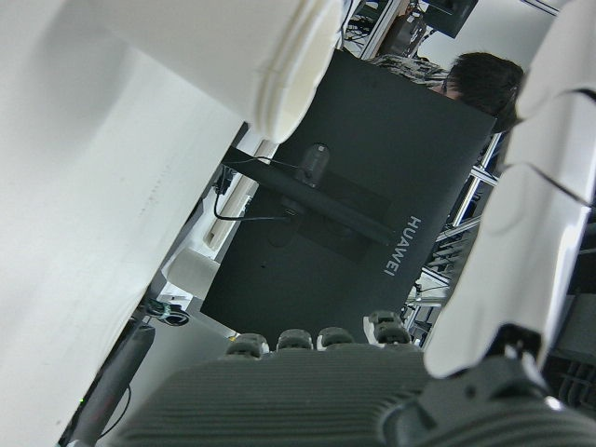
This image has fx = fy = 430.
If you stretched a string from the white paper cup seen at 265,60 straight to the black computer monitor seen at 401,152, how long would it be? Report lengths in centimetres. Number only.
56.4

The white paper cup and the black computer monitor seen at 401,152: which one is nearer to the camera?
white paper cup

